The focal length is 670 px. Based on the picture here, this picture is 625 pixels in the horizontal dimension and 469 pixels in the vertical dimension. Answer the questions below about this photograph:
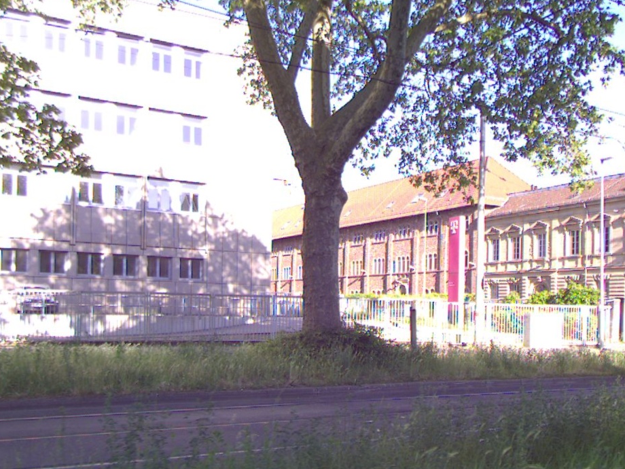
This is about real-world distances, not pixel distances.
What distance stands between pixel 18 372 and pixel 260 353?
183 inches

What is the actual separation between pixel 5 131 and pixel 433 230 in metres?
58.8

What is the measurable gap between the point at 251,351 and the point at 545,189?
54.5m

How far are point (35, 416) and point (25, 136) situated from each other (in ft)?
26.6

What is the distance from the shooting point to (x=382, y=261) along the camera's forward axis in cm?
7734

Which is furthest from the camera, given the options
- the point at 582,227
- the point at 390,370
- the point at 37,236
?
the point at 582,227

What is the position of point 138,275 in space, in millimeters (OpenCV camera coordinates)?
(-12052, 2770, 46026)

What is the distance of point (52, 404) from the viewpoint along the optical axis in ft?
30.9

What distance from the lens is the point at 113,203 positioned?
150ft

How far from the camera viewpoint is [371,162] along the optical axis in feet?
73.9

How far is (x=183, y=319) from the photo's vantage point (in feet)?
100.0

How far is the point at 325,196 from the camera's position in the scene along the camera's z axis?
48.8ft

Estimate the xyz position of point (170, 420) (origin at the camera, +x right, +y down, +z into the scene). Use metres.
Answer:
(-1.83, 2.30, 8.41)

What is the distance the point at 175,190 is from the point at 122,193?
12.4 ft

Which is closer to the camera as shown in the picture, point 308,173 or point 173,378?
point 173,378

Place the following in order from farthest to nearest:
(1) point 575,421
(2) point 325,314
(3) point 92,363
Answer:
(2) point 325,314, (3) point 92,363, (1) point 575,421

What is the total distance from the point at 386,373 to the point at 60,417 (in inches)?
251

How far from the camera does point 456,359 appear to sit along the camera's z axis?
1422 cm

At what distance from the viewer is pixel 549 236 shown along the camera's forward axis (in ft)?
187

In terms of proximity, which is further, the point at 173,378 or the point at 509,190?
the point at 509,190

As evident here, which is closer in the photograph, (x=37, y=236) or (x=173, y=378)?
(x=173, y=378)

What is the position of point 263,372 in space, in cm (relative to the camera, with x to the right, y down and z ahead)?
(-88, 239, 1187)

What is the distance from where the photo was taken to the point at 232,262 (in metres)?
49.7
